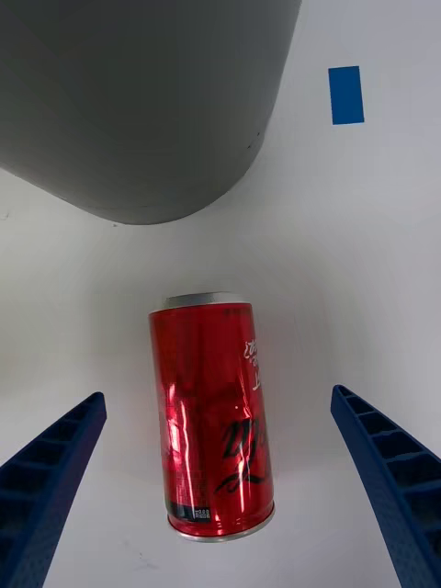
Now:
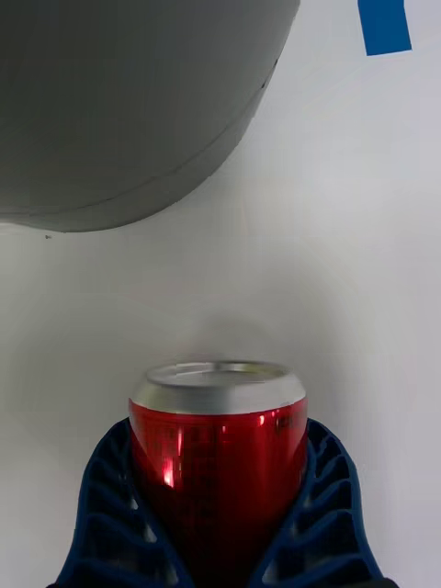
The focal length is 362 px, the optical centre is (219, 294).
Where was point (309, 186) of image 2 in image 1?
[284, 207]
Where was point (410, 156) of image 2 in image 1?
[356, 191]
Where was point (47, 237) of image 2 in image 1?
[114, 225]
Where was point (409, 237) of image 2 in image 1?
[350, 245]
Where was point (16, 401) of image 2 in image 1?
[84, 325]
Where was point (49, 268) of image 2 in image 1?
[114, 245]
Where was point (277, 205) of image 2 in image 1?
[262, 217]
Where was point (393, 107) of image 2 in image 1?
[348, 158]
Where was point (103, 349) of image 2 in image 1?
[141, 299]
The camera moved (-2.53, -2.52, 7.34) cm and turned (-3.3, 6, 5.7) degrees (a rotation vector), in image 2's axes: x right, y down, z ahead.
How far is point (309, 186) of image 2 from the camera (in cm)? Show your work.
In image 1: (284, 207)
Lens distortion: small
With the camera's turn undone = (284, 207) rotated by (3.3, -6, -5.7) degrees = (236, 182)
Parallax in x = 236 − 309 = -73 px
Pixels from centre = 236 − 219 = 17 px
Depth = (focal length × move right − pixels from centre × move ahead) ÷ parallax = (362 × (-2.53) − 17 × 7.34) ÷ (-73) = (-915.86 − 124.78) ÷ (-73) = -1040.64 ÷ (-73) = 14.3 cm
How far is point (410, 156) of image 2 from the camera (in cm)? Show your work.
In image 1: (356, 191)
Lens distortion: small
With the camera's turn undone = (356, 191) rotated by (3.3, -6, -5.7) degrees = (305, 161)
Parallax in x = 305 − 410 = -105 px
Pixels from centre = 305 − 219 = 86 px
Depth = (focal length × move right − pixels from centre × move ahead) ÷ parallax = (362 × (-2.53) − 86 × 7.34) ÷ (-105) = (-915.86 − 631.24) ÷ (-105) = -1547.1 ÷ (-105) = 14.7 cm
